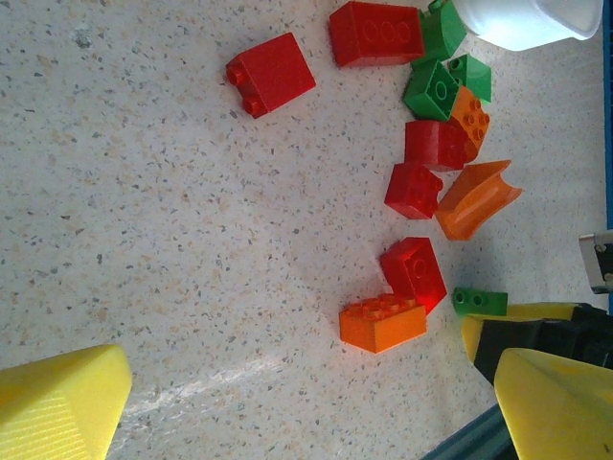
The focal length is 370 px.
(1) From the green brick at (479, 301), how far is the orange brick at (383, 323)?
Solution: 13.9 cm
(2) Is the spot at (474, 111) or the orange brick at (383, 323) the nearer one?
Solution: the orange brick at (383, 323)
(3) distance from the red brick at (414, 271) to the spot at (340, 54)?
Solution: 14.7 cm
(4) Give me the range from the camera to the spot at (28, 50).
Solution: 14.7 cm
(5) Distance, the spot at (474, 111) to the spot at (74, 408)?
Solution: 31.2 cm
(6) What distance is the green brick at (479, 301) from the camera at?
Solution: 31.5 cm
